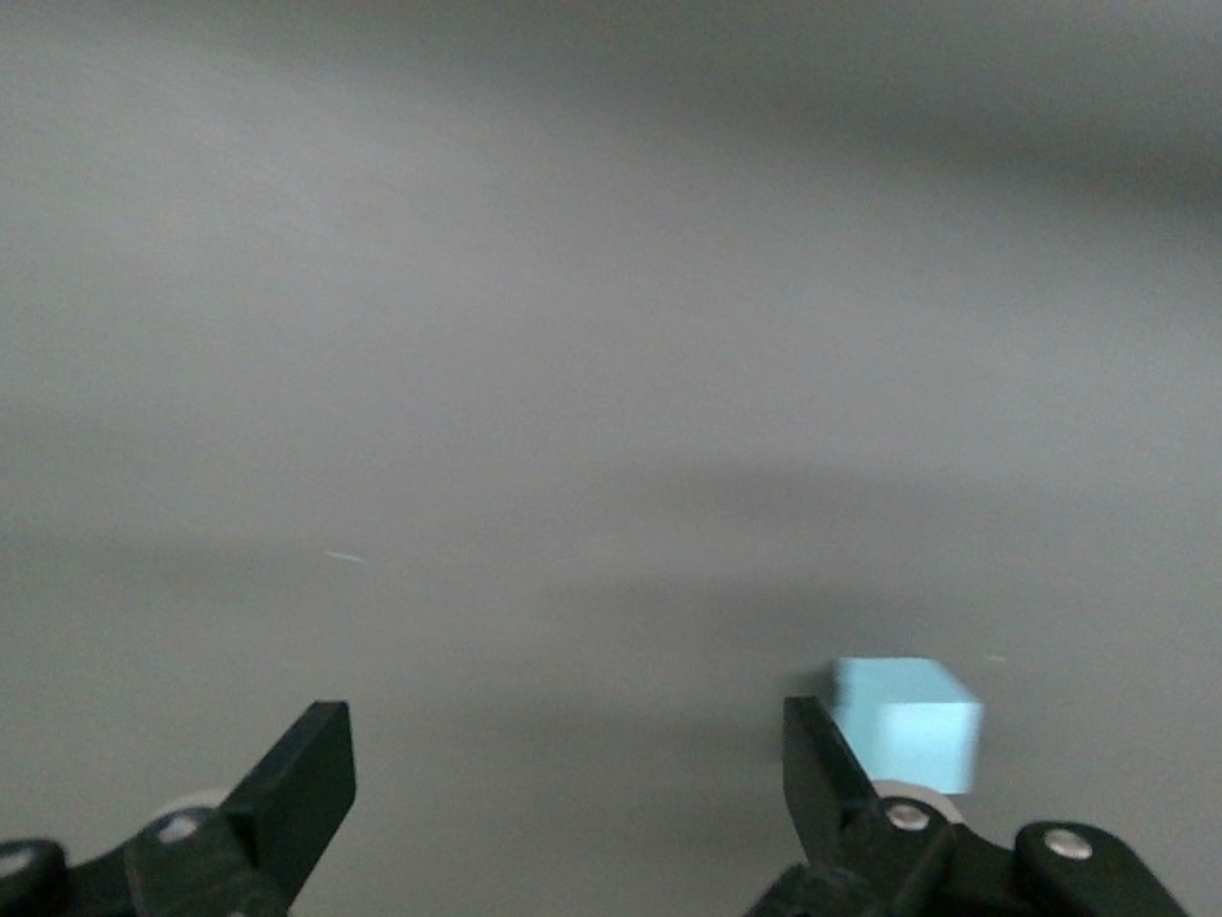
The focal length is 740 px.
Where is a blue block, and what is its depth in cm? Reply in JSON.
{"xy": [913, 719], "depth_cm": 44.5}
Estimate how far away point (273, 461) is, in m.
0.432
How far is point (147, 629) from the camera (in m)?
0.445
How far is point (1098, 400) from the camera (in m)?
0.467
